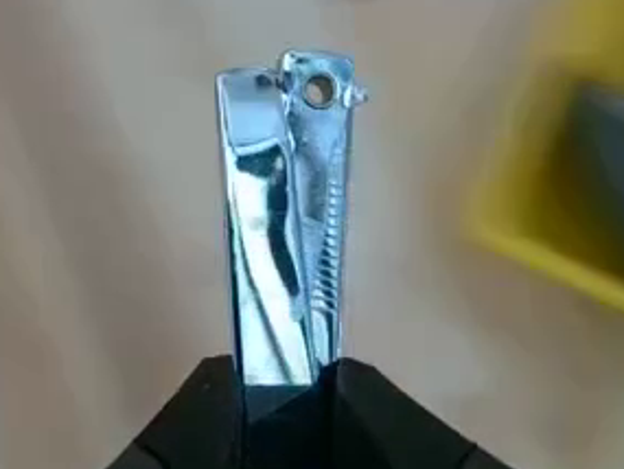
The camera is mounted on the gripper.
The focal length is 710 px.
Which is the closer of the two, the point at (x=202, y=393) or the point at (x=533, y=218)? the point at (x=202, y=393)
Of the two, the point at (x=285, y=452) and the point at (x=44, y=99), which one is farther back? the point at (x=44, y=99)
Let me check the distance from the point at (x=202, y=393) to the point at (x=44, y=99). about 197 mm
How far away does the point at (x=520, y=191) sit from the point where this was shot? about 235 mm
